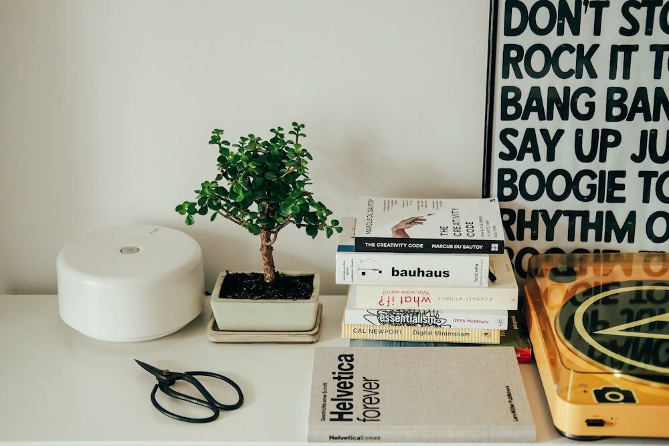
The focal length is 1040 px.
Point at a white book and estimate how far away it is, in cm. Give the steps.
Pixel: (446, 294)
Edge pixels: (355, 301), (517, 286)
Size in the image = √((517 - 355)² + (301 - 286)²) = 163 px
True size ≈ 19.9 cm
Distance = focal length · true size / size in the image = 1040 · 19.9 / 163 = 127.0 cm
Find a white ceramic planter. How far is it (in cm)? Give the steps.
Pixel: (266, 310)
Edge pixels: (214, 313), (317, 309)
Size in the image = √((317 - 214)² + (313 - 309)²) = 103 px
True size ≈ 12.9 cm
Distance = focal length · true size / size in the image = 1040 · 12.9 / 103 = 130.3 cm
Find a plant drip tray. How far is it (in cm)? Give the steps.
Pixel: (264, 336)
Edge pixels: (207, 334), (319, 331)
Size in the image = √((319 - 207)² + (334 - 331)²) = 112 px
True size ≈ 14.1 cm
Distance = focal length · true size / size in the image = 1040 · 14.1 / 112 = 130.9 cm
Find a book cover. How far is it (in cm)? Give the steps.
Pixel: (418, 395)
Edge pixels: (312, 393), (526, 399)
Size in the image = √((526 - 312)² + (399 - 393)²) = 214 px
True size ≈ 24.3 cm
Distance = focal length · true size / size in the image = 1040 · 24.3 / 214 = 118.1 cm
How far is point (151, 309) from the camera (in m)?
1.280
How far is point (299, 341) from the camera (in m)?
1.299
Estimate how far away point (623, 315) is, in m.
1.233
